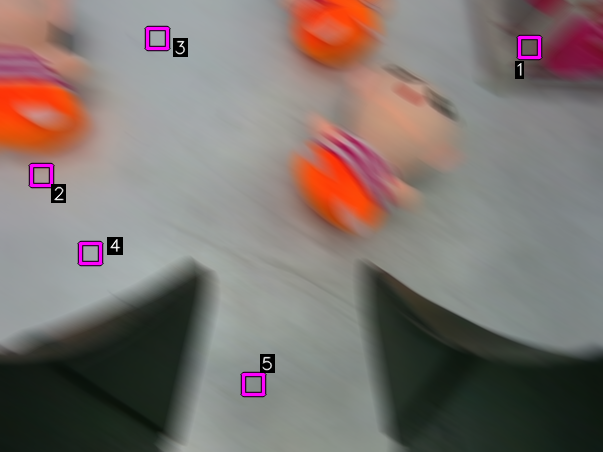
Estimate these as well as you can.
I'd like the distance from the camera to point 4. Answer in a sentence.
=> It's 13.7 inches away.
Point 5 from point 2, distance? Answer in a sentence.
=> I get 11.3 inches.
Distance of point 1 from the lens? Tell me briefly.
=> Roughly 15.2 inches from the viewpoint.
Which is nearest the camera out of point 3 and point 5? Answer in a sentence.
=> That would be point 5.
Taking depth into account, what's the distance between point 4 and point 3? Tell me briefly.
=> About 9.7 inches, straight-line.
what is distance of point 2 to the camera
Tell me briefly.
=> Estimated at 14.1 inches.
